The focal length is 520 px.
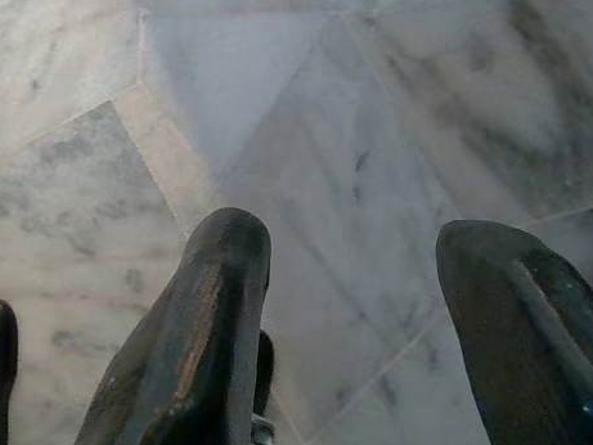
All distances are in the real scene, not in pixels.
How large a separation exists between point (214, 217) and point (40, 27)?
0.70m

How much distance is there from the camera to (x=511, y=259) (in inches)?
3.04

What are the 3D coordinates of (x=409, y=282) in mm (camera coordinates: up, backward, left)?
(-74, -661, -141)

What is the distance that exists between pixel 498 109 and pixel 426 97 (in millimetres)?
95

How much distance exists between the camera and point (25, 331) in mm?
639

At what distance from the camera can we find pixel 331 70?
0.67 meters

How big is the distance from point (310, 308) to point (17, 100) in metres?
0.46

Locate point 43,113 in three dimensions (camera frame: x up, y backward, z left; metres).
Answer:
(0.140, -0.656, 0.327)

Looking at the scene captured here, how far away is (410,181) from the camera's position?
667mm

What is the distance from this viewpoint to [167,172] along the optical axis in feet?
2.16

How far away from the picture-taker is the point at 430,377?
65.5 centimetres

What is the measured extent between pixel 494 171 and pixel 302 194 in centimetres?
24.7

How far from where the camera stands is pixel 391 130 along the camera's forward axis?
0.67 m

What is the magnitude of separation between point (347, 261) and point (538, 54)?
14.50 inches

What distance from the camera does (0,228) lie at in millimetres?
646

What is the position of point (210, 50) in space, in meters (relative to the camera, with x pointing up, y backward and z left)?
(0.224, -0.667, 0.112)

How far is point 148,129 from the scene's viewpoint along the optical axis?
660 mm

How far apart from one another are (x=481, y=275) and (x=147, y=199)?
2.016ft
